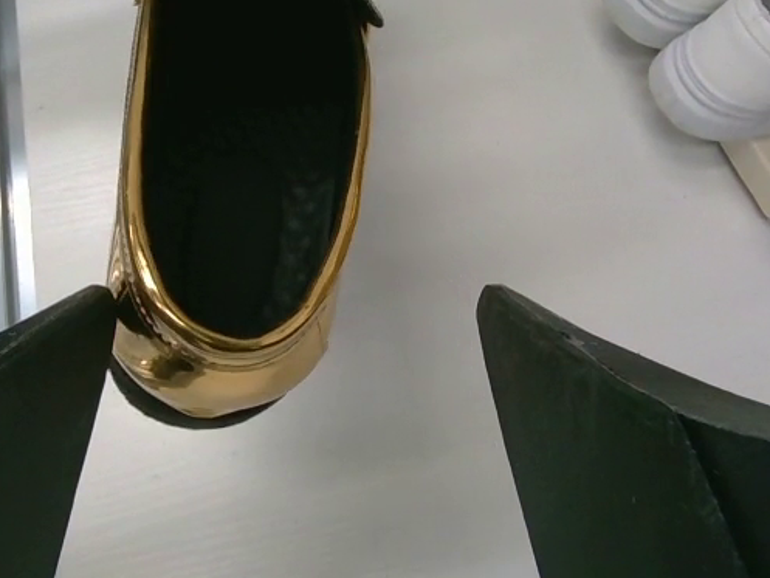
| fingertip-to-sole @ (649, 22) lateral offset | 216 millimetres to the right |
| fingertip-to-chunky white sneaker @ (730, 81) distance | 313 millimetres |
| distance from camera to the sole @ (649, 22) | 376 millimetres |
